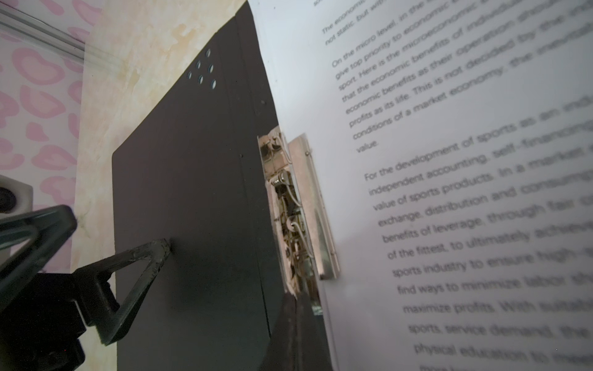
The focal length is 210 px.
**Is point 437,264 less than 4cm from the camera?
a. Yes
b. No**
b. No

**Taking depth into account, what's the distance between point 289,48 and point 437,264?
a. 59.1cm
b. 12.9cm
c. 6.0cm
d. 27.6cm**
b. 12.9cm

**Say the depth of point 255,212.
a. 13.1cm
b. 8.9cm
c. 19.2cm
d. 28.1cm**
a. 13.1cm

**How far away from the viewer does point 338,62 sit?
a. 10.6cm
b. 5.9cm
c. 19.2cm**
a. 10.6cm

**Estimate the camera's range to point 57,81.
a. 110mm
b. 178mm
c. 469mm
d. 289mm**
c. 469mm

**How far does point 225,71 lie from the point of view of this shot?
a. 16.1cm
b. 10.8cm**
a. 16.1cm

